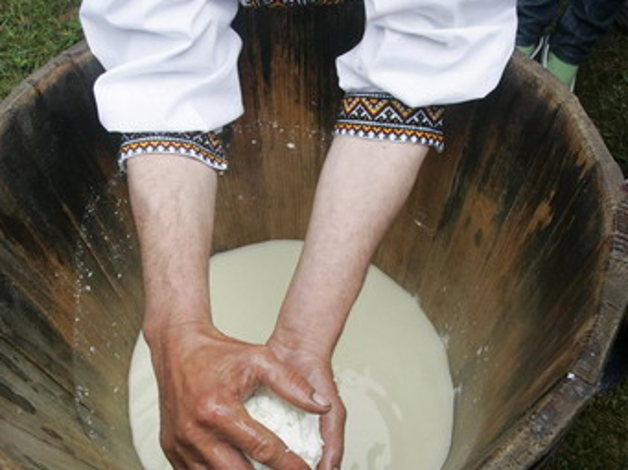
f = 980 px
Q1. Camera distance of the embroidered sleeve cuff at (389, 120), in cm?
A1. 96.9

